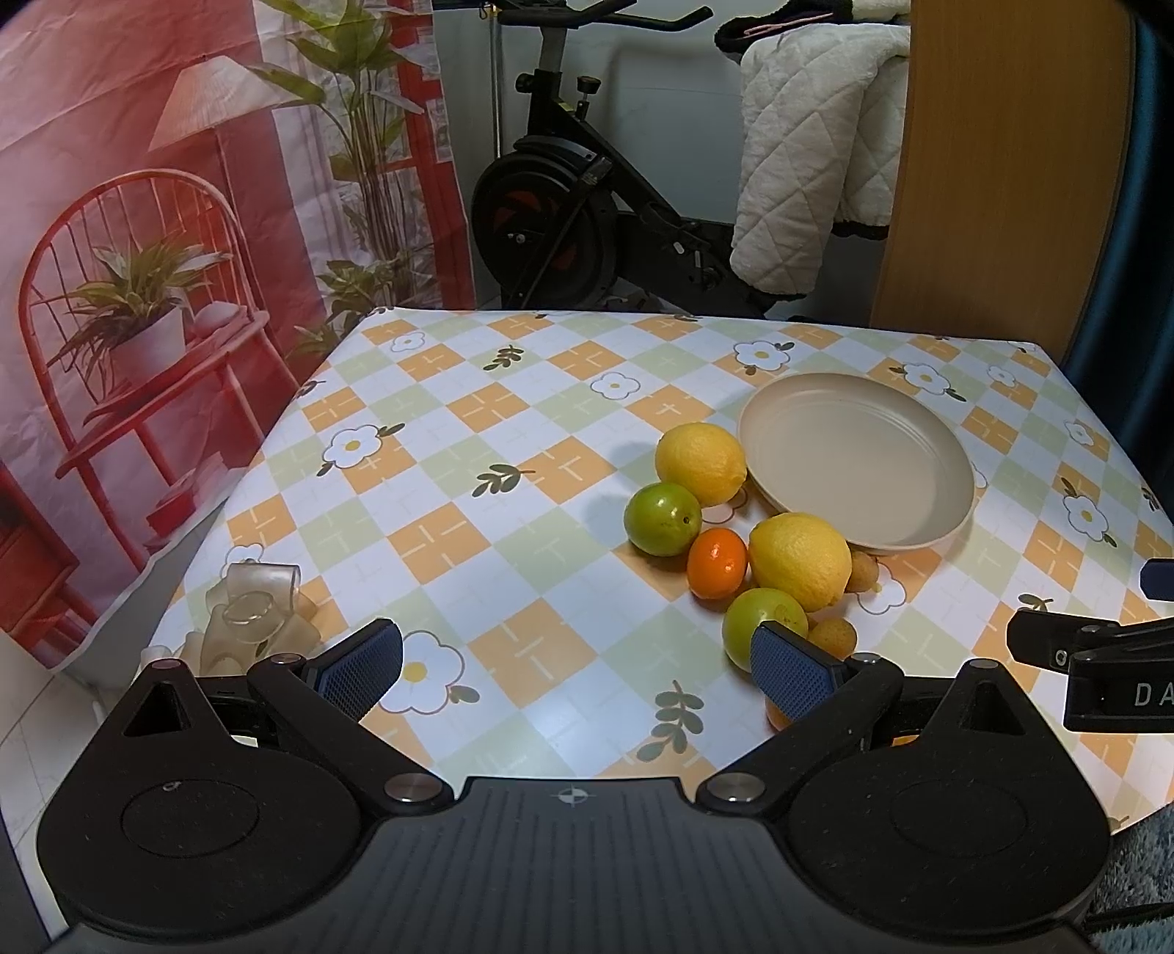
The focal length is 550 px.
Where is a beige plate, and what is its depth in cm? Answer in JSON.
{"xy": [841, 448], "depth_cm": 39.8}
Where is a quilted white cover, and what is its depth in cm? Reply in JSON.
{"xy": [825, 87], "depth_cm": 58.7}
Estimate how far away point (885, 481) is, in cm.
37.2
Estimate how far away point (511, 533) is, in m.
0.37
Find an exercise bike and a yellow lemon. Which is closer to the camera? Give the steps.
Exercise bike: at (552, 233), depth ≈ 125.3 cm
Yellow lemon: at (703, 459), depth ≈ 33.9 cm
Compare the depths: 33.9 < 125.3
Answer: yellow lemon
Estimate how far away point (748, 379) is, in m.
0.48
